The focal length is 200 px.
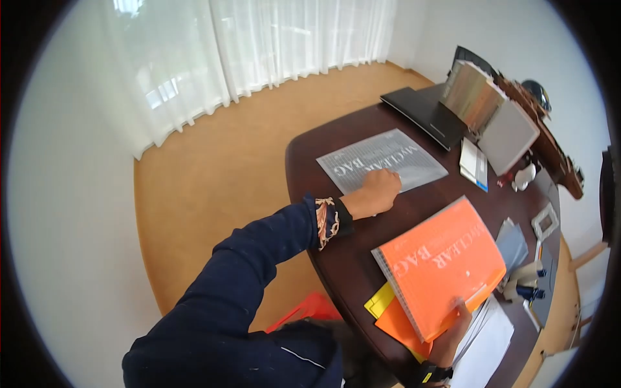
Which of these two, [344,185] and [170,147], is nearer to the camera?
[344,185]

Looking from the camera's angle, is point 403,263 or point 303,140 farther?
point 303,140

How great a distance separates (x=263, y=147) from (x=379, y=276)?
1.573m

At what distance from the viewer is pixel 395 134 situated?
0.586 m

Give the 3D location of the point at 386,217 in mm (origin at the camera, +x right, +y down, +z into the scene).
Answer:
(171, 48, 443)

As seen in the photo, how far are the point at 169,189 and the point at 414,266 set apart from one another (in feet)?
5.338

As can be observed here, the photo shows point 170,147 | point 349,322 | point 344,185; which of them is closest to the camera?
point 349,322

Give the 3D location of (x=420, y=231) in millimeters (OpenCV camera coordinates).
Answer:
(234, 75, 383)

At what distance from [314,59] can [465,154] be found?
93.17 inches

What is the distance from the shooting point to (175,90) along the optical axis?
1533 millimetres

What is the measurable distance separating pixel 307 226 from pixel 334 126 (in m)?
0.408

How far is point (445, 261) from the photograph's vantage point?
331mm

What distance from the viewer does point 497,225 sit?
0.436 metres

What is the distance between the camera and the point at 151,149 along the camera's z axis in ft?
5.153

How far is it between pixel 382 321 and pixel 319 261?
0.613ft

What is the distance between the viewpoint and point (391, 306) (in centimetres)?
34.1

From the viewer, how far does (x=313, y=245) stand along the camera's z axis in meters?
0.350

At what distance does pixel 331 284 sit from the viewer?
15.00 inches

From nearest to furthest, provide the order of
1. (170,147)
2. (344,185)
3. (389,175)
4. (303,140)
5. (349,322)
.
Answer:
1. (349,322)
2. (389,175)
3. (344,185)
4. (303,140)
5. (170,147)

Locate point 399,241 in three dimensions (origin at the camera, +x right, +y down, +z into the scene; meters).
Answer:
(0.180, 0.093, 0.378)

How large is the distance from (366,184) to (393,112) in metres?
0.450

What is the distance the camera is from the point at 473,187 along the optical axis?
0.501 metres

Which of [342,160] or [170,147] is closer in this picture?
[342,160]
